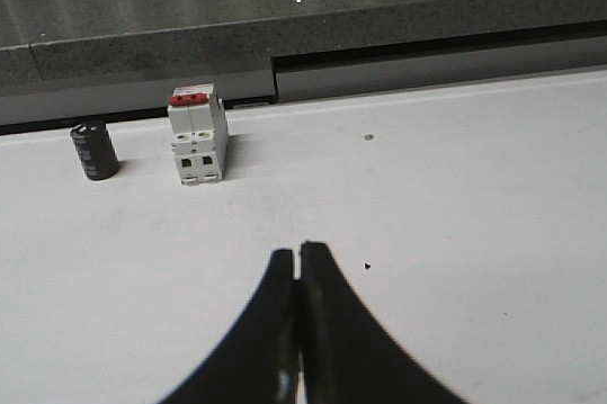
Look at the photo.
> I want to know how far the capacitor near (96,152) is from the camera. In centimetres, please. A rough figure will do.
48 centimetres
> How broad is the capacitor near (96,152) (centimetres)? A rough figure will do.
3 centimetres
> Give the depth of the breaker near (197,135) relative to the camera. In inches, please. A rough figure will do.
18 inches
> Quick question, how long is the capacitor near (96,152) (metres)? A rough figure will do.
0.05 metres
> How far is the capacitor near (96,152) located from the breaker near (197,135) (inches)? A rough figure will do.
4 inches
